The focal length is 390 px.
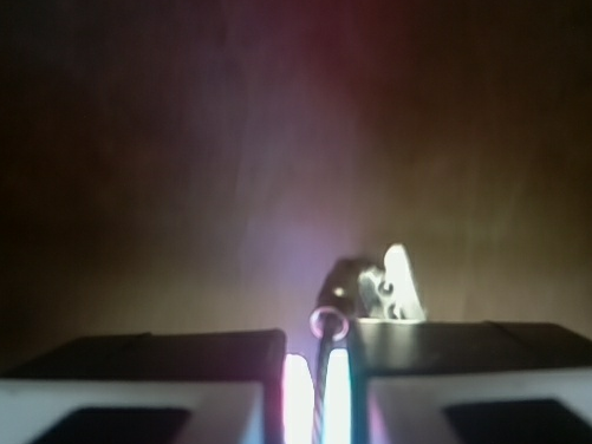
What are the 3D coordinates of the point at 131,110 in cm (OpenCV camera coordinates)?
(-2.5, -1.7, 5.8)

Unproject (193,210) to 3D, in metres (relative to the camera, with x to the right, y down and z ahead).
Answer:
(-0.018, -0.002, 0.069)

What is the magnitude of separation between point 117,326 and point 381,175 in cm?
5.4

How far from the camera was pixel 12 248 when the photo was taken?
0.217ft

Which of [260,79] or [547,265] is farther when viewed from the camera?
[547,265]

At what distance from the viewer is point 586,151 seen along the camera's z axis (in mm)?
69

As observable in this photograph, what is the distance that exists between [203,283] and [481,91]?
0.192 ft

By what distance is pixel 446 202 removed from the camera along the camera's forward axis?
0.073 meters

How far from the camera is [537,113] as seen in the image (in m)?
0.065

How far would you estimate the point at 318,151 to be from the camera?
0.066m

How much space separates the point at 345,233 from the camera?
73mm

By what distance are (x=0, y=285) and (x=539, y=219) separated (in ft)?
0.337

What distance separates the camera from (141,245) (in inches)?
2.74

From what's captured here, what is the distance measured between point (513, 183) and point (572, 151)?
1.2cm

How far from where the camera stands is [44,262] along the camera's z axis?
67 millimetres

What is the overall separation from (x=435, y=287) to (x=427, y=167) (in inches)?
0.97

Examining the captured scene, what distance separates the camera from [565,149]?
6.8cm

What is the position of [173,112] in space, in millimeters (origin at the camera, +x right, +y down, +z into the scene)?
(-19, -17, 60)

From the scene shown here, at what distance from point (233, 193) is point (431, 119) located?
3.6 cm
